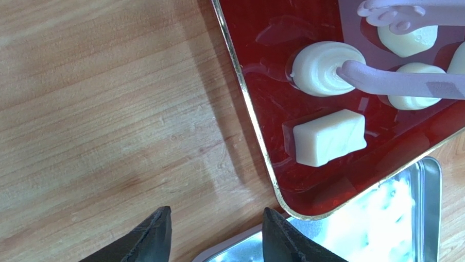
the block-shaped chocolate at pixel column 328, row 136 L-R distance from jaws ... 5.5 centimeters right
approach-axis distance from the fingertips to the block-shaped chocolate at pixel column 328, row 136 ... 4.1 centimeters
